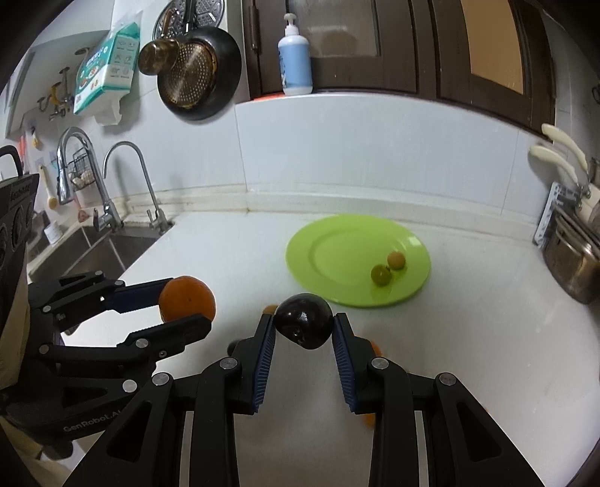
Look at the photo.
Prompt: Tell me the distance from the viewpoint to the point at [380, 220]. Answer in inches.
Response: I'd say 15.7 inches.

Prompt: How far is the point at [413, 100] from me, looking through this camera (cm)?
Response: 30.1 centimeters, roughly.

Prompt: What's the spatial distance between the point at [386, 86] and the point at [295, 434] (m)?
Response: Just about 0.554 meters.

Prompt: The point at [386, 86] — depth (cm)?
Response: 34.3 centimeters, roughly.

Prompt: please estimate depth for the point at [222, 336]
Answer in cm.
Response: 25.0 centimeters, roughly.

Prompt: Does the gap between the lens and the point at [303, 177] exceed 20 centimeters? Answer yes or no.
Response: Yes.

